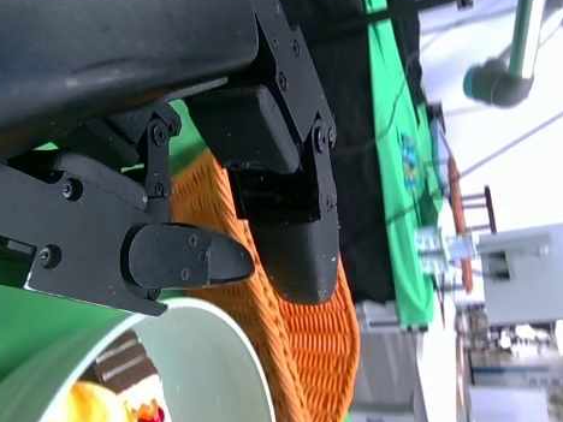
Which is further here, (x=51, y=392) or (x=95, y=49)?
(x=51, y=392)

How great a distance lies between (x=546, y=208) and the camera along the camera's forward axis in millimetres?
2021

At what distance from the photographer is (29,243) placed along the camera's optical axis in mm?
77

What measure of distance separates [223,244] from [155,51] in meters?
0.07

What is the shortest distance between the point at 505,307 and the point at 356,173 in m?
0.68

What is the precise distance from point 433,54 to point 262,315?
1897 mm

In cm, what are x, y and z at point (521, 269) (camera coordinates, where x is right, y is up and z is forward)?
(72.8, -17.8, 144.5)

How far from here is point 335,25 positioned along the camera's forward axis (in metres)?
0.85

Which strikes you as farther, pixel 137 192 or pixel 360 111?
pixel 360 111

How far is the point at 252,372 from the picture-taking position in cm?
30.1

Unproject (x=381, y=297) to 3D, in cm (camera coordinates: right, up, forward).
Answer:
(22.7, -19.6, 108.0)

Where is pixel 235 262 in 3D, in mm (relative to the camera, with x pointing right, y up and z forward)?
(-13, -15, 134)

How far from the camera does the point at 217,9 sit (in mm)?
78

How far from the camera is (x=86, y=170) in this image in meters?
0.09

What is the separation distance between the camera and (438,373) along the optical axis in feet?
4.50

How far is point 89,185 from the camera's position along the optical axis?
89 mm

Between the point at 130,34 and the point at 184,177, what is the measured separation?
0.998 ft

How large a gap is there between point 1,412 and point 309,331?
38.1 centimetres

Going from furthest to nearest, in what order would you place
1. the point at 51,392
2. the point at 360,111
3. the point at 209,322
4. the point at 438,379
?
the point at 438,379, the point at 360,111, the point at 209,322, the point at 51,392

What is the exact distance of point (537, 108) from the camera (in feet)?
6.02

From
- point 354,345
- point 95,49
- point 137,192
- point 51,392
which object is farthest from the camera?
point 354,345

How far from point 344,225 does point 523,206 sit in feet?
4.49

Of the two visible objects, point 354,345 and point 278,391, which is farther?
point 354,345
